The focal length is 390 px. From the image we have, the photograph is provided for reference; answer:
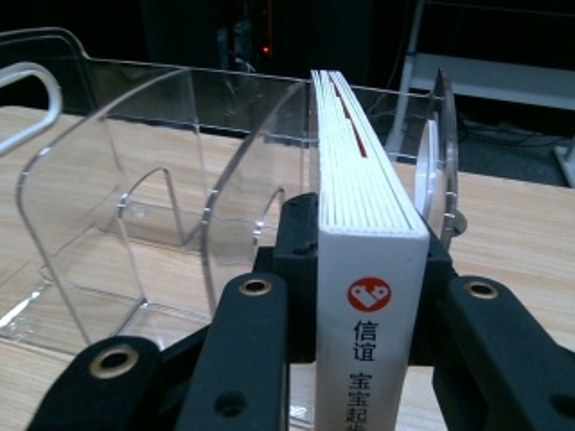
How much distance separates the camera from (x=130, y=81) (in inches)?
10.54

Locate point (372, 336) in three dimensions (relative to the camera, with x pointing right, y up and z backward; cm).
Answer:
(1.7, -2.4, -7.5)

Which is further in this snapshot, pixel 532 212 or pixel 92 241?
pixel 532 212

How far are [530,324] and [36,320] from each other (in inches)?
11.02

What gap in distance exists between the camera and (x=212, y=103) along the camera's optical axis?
0.265 m

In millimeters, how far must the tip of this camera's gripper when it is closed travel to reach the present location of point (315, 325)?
36

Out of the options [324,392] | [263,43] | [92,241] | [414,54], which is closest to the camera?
[324,392]

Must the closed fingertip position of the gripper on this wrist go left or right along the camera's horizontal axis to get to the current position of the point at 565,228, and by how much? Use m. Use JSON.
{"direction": "right", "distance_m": 0.218}

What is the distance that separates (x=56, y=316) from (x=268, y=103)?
0.192m

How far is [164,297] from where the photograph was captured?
10.51 inches

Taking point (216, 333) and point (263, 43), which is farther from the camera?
point (263, 43)

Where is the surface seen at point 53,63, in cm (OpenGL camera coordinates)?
(-14.5, 9.5, -25.2)

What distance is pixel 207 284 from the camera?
149 millimetres

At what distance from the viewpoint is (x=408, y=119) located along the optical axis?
224mm

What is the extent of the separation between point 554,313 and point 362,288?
24.7 centimetres

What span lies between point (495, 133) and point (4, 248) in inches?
79.41

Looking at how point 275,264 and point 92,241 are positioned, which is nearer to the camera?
point 275,264

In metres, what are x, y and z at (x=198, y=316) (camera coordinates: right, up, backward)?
(-0.056, -0.065, -0.253)

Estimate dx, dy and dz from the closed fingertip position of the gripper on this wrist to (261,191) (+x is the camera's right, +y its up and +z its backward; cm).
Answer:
(-2.9, 1.8, -8.4)

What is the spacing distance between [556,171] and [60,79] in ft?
6.072

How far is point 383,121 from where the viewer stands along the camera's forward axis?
231 millimetres

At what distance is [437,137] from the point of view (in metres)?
0.156

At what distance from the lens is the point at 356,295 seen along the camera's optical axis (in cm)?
7.1

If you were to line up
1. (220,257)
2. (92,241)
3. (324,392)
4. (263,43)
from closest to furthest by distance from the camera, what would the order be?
(324,392) → (220,257) → (92,241) → (263,43)

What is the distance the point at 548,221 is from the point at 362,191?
32.2cm

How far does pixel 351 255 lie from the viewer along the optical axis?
68mm

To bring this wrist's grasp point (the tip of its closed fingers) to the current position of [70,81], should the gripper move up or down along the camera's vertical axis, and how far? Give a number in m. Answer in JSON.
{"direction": "up", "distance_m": 0.095}
